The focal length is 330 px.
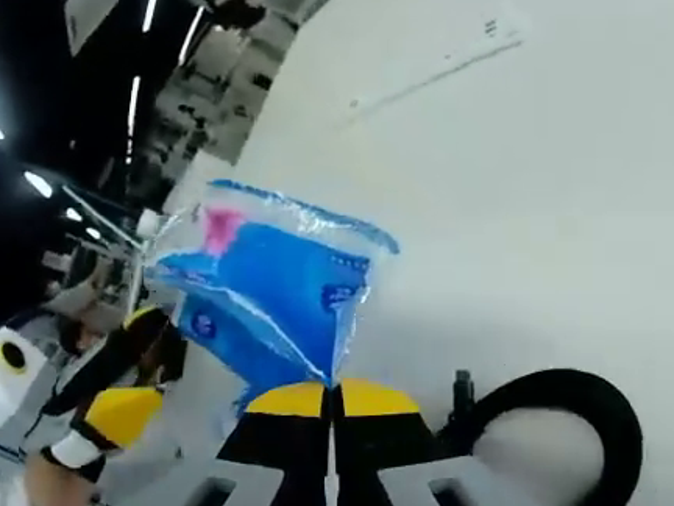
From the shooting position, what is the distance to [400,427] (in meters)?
0.08

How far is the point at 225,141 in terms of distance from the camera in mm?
4615

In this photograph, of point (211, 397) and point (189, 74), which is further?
point (189, 74)

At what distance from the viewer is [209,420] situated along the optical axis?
1.432 feet

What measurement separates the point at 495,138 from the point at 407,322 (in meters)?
0.15

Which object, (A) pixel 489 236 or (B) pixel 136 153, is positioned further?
(B) pixel 136 153

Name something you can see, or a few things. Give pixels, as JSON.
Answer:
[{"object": "black cable", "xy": [621, 448]}]

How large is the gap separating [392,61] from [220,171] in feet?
6.47

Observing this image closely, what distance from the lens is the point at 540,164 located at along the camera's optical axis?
0.17 metres

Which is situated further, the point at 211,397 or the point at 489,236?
the point at 211,397

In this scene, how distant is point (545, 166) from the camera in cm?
17.0

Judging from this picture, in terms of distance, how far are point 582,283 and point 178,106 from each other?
5529mm

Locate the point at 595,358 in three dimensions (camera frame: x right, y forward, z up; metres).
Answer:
(0.124, 0.117, -0.053)

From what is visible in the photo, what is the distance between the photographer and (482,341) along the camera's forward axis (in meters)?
0.17

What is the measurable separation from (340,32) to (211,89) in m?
4.76

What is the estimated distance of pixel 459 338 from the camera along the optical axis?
187 mm

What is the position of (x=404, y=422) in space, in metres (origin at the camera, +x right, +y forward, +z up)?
(0.019, 0.083, -0.048)

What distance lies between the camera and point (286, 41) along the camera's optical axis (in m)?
3.09
